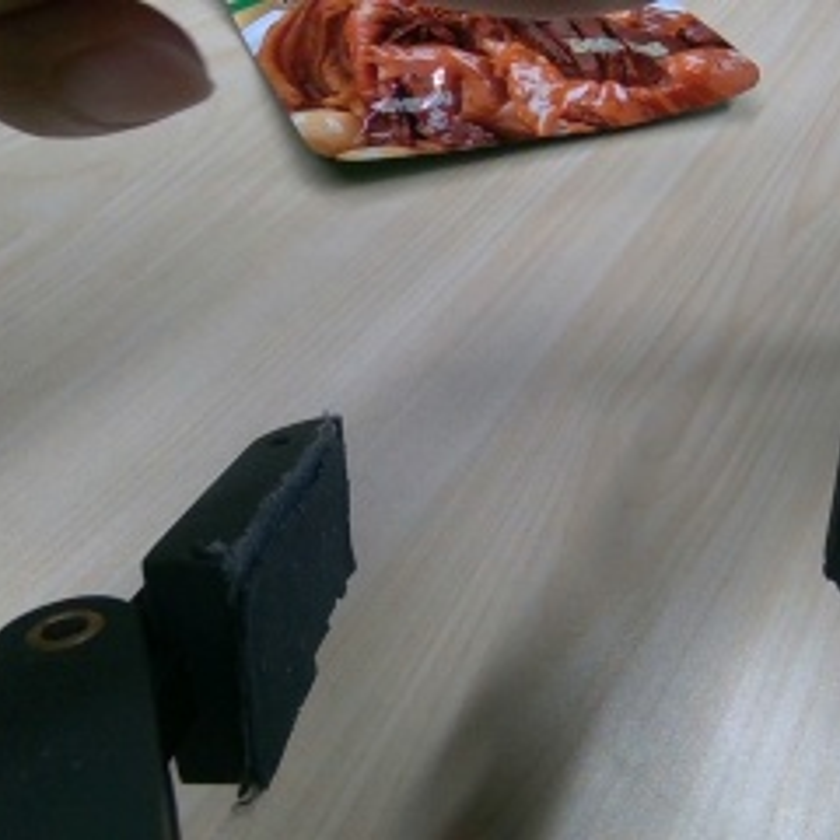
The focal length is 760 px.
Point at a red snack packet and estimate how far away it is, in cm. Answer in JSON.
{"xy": [404, 78], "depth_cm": 22.8}
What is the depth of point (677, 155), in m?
0.248
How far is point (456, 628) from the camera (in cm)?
15.0
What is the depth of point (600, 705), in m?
0.146
